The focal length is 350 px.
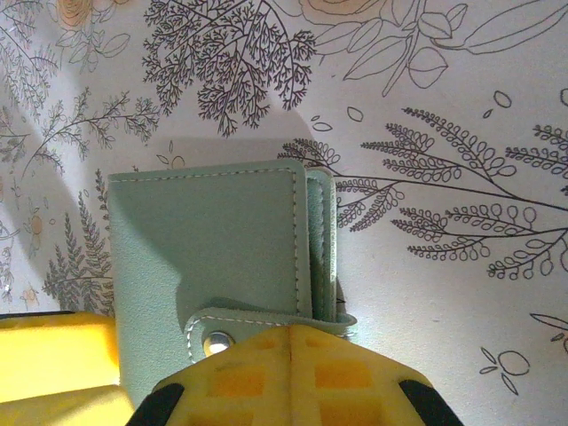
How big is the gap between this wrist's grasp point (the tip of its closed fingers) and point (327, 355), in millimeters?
22

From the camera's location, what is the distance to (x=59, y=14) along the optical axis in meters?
0.176

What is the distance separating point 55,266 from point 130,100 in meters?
0.107

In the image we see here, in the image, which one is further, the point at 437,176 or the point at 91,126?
the point at 91,126

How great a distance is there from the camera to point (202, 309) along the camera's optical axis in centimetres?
10.0

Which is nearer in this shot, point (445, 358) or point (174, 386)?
point (174, 386)

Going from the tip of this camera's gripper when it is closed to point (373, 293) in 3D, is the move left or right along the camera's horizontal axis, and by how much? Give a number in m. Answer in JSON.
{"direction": "right", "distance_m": 0.022}

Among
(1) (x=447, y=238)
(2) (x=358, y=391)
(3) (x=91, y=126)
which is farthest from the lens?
(3) (x=91, y=126)

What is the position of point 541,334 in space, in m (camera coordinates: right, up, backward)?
(0.055, -0.026, -0.074)

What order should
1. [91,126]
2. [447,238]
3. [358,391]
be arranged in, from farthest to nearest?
[91,126]
[447,238]
[358,391]

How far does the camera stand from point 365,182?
0.094m

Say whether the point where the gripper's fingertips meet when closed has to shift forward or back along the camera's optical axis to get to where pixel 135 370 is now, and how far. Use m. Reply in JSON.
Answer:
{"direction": "forward", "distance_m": 0.022}

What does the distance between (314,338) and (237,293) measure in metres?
0.027

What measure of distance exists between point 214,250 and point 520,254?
76mm

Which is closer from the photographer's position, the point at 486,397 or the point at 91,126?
the point at 486,397

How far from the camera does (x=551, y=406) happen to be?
0.242 ft

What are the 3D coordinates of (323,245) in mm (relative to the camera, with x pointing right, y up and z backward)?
(10, -9, -98)

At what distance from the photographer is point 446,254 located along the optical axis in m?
0.084

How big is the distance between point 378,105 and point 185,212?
63mm

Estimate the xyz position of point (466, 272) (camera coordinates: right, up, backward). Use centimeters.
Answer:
(4.3, -1.4, -8.2)

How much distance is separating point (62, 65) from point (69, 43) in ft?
0.040

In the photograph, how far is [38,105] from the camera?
0.192m

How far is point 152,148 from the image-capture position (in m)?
0.141

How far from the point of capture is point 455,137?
0.082 metres

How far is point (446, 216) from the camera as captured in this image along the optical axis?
0.083m

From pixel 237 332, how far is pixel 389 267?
4.5 cm

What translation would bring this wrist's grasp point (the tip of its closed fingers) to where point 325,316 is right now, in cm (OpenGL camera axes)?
(1.0, 0.6, -0.4)
